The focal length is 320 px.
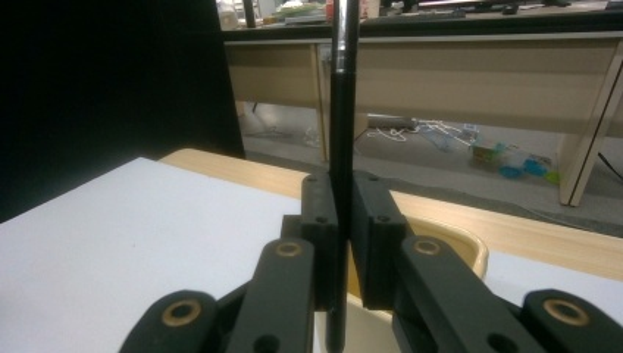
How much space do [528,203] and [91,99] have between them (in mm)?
1668

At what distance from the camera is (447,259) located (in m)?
0.065

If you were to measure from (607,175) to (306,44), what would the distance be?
1.544 m

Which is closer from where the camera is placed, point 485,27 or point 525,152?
point 485,27

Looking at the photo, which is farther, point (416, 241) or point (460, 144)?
point (460, 144)

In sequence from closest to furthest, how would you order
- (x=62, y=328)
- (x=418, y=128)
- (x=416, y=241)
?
(x=416, y=241) → (x=62, y=328) → (x=418, y=128)

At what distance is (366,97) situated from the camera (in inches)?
61.21

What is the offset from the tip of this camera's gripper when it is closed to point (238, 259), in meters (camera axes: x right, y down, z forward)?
(-0.087, 0.084, 0.233)

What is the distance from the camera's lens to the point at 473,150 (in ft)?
5.757

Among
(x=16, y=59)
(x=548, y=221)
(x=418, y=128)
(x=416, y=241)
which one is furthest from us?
(x=418, y=128)

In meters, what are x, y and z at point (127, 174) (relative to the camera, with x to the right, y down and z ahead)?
(-0.316, -0.003, 0.546)

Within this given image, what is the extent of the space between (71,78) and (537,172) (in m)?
1.885

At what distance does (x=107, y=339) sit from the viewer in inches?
10.93

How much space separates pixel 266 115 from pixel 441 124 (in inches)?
52.79

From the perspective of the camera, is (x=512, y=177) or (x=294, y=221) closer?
(x=294, y=221)

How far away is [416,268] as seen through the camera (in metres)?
0.062

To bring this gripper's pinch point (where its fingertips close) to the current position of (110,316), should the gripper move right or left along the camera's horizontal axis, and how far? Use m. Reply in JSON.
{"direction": "left", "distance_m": 0.197}

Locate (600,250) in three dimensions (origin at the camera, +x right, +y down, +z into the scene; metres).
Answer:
(0.294, 0.076, 0.323)

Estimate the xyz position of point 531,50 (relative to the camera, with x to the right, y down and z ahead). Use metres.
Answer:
(0.794, -0.453, 1.144)

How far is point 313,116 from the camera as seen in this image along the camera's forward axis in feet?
8.052

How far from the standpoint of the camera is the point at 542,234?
35.2 cm

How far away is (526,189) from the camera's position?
4.823 ft

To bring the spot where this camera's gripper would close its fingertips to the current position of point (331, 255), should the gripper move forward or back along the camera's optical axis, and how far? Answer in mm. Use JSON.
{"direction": "back", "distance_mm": 36}

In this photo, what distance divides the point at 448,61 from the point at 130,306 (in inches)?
54.01

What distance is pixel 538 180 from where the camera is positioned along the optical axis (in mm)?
1518

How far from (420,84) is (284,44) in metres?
0.681

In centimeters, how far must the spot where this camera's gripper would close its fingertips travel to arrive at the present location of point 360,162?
173.1
